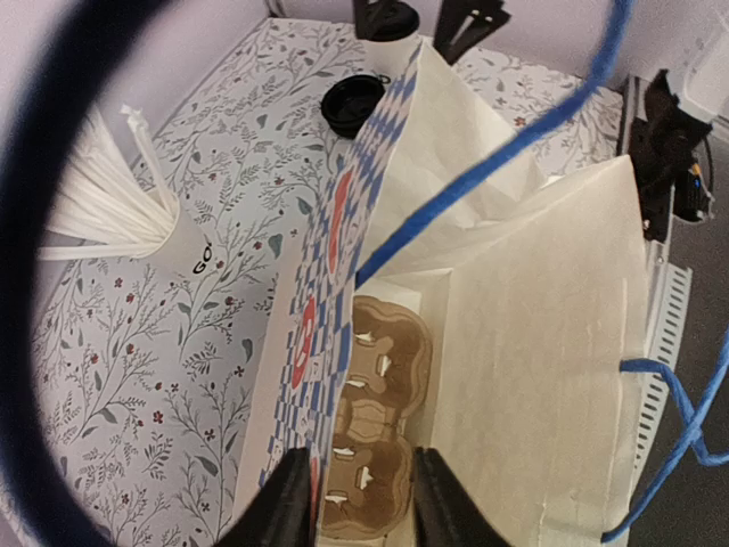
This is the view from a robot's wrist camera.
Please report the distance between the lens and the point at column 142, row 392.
The camera is 0.42 metres from the point at column 142, row 392.
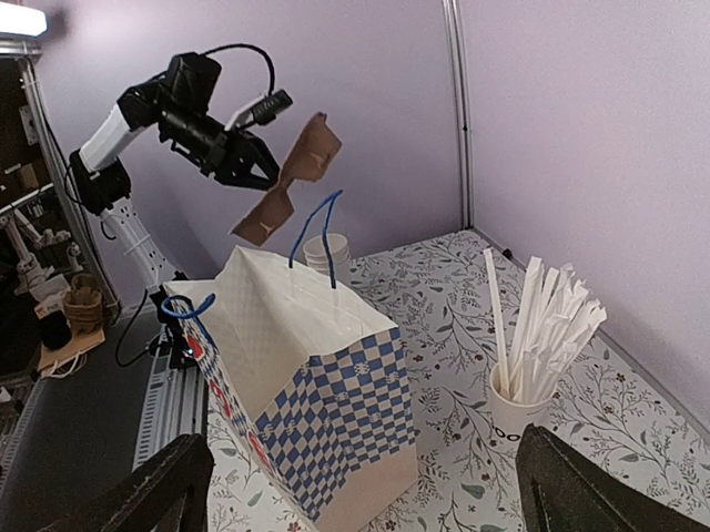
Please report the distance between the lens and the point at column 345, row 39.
The camera is 0.77 metres from the point at column 345, row 39.
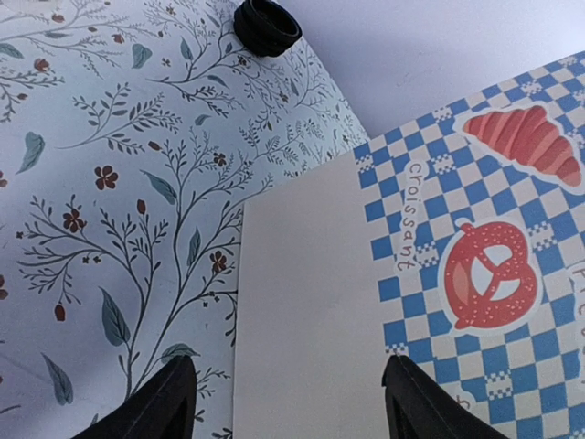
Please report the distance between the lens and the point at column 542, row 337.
The camera is 0.09 metres from the point at column 542, row 337.
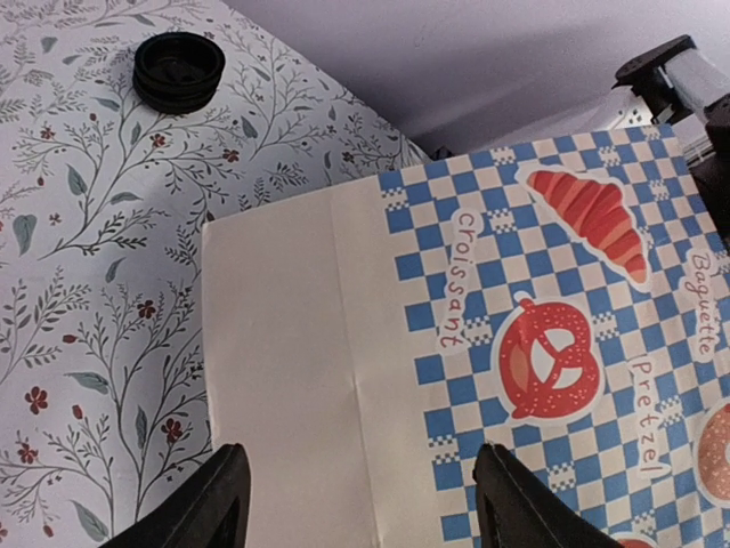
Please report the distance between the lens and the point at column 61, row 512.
The camera is 0.16 metres from the point at column 61, row 512.
